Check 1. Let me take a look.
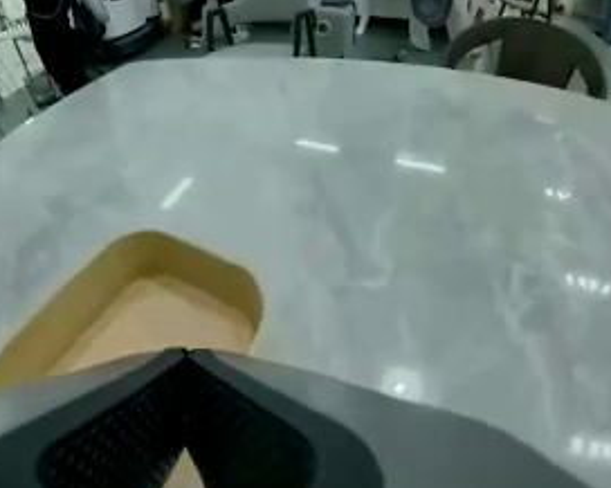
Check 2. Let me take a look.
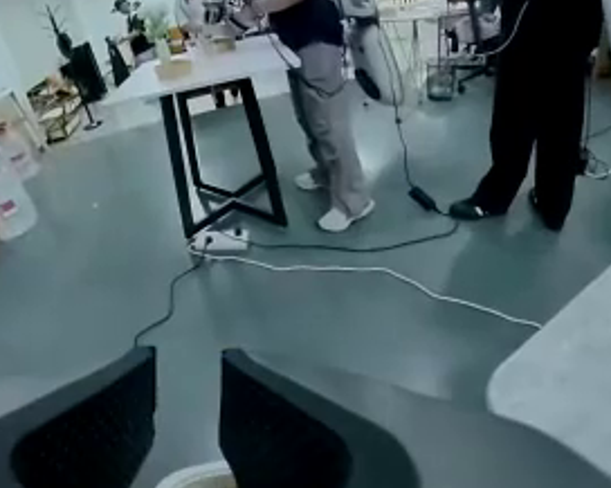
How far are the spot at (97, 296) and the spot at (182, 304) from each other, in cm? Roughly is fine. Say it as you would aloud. forty centimetres
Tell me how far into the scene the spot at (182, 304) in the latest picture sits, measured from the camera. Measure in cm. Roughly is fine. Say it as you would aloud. one hundred nineteen centimetres
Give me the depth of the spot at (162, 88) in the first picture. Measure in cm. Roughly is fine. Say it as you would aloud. forty-three centimetres
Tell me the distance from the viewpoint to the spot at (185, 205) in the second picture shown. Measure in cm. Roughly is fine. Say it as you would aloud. one hundred thirty-nine centimetres
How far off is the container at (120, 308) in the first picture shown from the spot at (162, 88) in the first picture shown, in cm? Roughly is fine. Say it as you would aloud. thirty-six centimetres
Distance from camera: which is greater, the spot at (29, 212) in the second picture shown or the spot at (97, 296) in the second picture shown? the spot at (29, 212) in the second picture shown
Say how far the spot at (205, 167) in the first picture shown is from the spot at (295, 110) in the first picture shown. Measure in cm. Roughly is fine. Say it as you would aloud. fourteen centimetres
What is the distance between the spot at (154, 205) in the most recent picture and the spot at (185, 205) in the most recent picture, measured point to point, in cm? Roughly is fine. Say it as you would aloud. forty-six centimetres
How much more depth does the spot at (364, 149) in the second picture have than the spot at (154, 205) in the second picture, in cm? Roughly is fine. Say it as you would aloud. twenty-six centimetres
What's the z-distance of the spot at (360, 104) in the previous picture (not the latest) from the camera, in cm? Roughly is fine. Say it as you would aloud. thirty-nine centimetres
